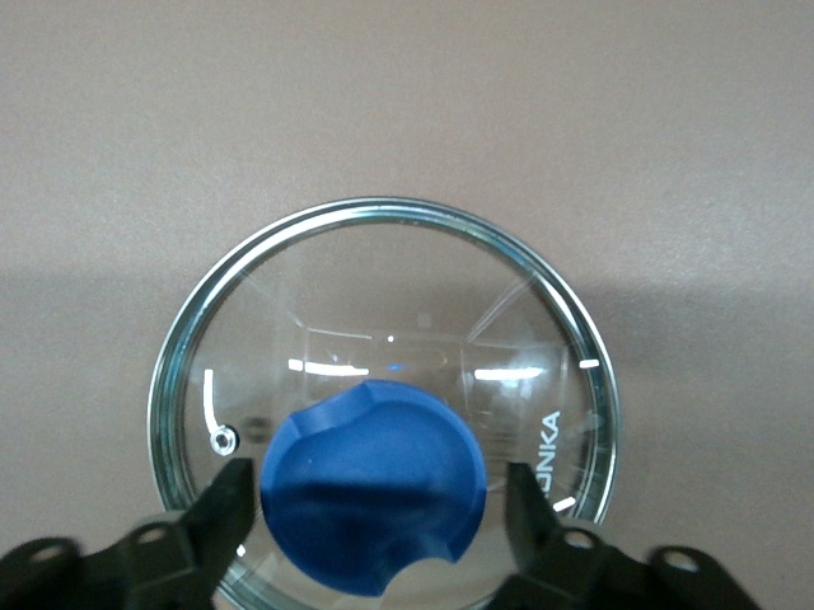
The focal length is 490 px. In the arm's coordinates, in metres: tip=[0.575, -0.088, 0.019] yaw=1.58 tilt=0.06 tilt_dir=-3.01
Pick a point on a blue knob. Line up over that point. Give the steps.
Blue knob: at (374, 473)
Where the gripper would land: (380, 496)
Gap right in the picture: about 0.002 m
Gap up in the picture: about 0.020 m
Picture right, in the arm's axes = (cos(yaw), sin(yaw)) = (cos(1.58), sin(1.58)) = (-0.009, 1.000)
Picture up, in the arm's axes = (-sin(yaw), cos(yaw)) = (-1.000, -0.009)
Move = gap right * picture right + gap up * picture up = 0.002 * (-0.009, 1.000) + 0.020 * (-1.000, -0.009) = (-0.020, 0.002) m
New position = tip + move = (0.575, -0.088) + (-0.020, 0.002) = (0.555, -0.086) m
Distance to move = sqrt((-0.020)^2 + 0.002^2) = 0.02010 m
Lined up before moving (within 0.02 m)? 0.02010 >= 0.02, so no
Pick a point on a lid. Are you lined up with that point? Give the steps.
Lid: at (405, 291)
Where the gripper would land: (380, 496)
Gap right in the picture: about 0.010 m
Gap up in the picture: about 0.068 m
Picture right, in the arm's axes = (cos(yaw), sin(yaw)) = (cos(1.58), sin(1.58)) = (-0.009, 1.000)
Picture up, in the arm's axes = (-sin(yaw), cos(yaw)) = (-1.000, -0.009)
Move = gap right * picture right + gap up * picture up = 0.010 * (-0.009, 1.000) + 0.068 * (-1.000, -0.009) = (-0.068, 0.009) m
New position = tip + move = (0.575, -0.088) + (-0.068, 0.009) = (0.507, -0.079) m
Distance to move = sqrt((-0.068)^2 + 0.009^2) = 0.069 m
Lined up (within 0.02 m)? 0.069 >= 0.02, so no
